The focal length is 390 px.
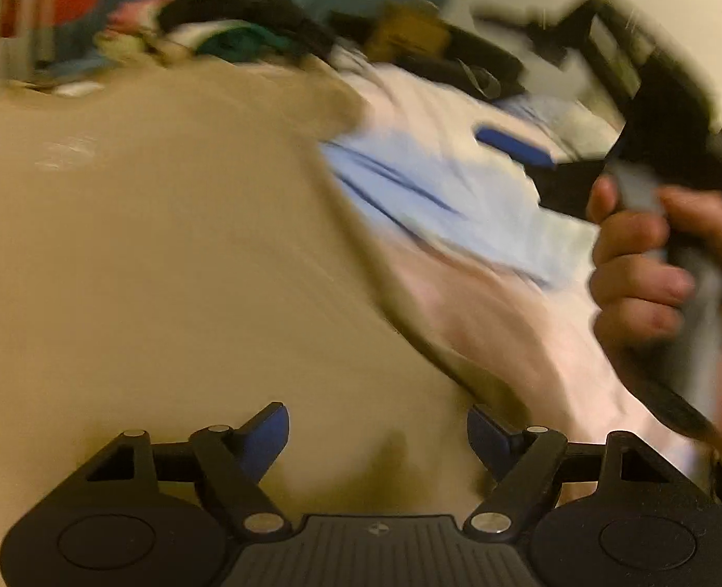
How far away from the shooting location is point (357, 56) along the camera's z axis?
1.263m

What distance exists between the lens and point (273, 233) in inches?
10.77

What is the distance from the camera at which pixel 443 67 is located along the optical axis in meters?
1.046

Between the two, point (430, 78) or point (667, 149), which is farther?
point (430, 78)

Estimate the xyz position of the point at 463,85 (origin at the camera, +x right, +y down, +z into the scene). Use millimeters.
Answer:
(327, -693, 1111)

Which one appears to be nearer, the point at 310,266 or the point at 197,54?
the point at 310,266

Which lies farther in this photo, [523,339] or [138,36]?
[138,36]

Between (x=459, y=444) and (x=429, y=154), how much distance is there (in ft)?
1.275

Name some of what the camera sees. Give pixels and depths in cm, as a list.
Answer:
- bed (427, 119): 53.6 cm

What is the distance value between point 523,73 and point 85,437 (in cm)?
180.8

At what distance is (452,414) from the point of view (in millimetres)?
219

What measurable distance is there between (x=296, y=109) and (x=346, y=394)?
343mm

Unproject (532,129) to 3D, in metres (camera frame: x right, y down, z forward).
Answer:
(0.404, -0.400, 0.801)

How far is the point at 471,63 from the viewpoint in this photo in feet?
4.507

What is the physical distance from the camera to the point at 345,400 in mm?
205

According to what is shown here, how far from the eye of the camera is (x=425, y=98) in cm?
57.8

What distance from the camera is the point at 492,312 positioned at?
299 mm

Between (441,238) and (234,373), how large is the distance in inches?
9.17
